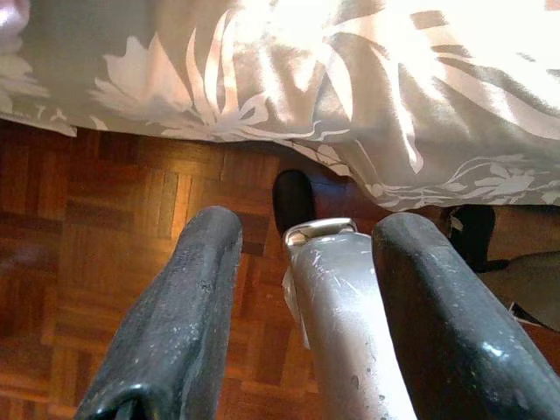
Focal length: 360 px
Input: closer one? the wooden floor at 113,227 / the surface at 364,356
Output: surface at 364,356
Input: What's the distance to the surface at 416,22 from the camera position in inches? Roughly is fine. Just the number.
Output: 8
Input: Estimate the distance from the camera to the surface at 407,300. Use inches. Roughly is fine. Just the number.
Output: 3
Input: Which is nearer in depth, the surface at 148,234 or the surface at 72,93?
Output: surface at 72,93
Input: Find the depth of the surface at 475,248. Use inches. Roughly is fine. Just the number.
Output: 24
